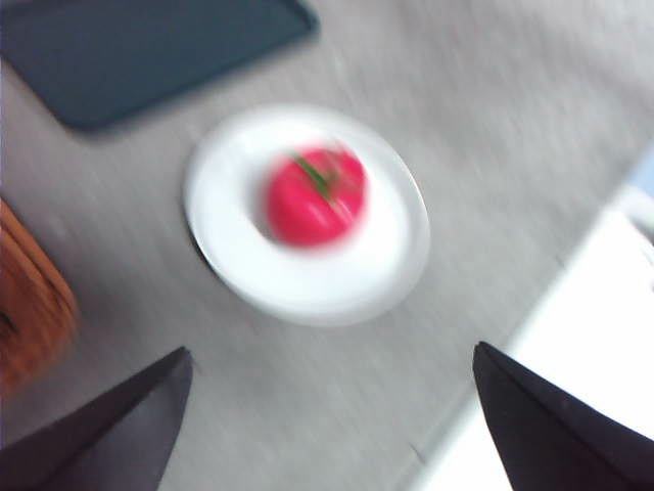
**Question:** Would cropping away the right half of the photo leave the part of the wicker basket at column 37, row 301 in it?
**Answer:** yes

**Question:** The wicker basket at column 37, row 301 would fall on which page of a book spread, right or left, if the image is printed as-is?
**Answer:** left

